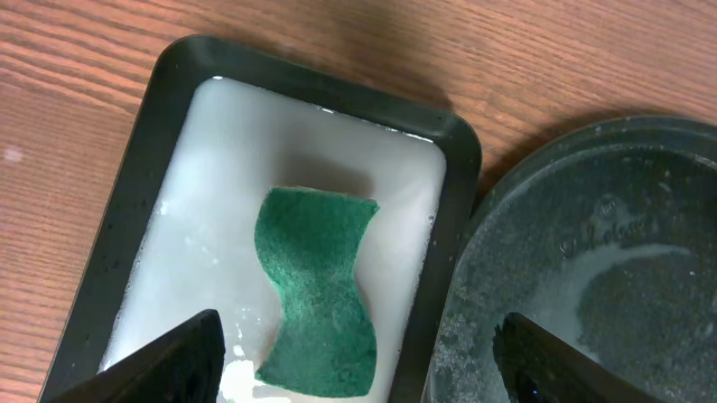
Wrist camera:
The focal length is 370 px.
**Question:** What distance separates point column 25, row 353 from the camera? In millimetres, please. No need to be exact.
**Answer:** 208 mm

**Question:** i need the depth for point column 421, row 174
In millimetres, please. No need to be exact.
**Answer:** 246 mm

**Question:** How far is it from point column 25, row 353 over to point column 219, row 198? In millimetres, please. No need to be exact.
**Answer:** 140 mm

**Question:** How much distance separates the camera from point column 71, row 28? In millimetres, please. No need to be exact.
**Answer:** 225 mm

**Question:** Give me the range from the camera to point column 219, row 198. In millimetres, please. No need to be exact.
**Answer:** 227 mm

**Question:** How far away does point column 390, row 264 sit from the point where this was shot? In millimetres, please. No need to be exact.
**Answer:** 239 mm

